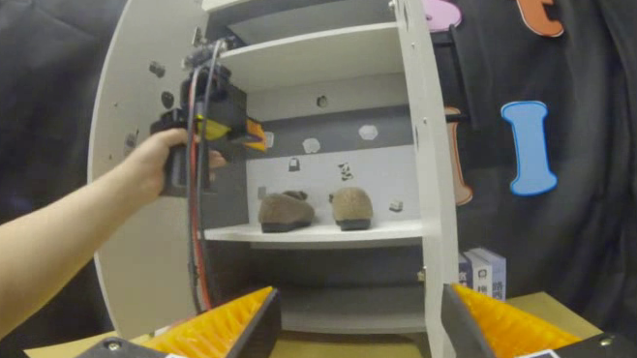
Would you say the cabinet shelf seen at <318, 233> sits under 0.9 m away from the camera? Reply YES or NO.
YES
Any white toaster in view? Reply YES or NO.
NO
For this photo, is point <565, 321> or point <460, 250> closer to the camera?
Point <565, 321> is nearer the lens.
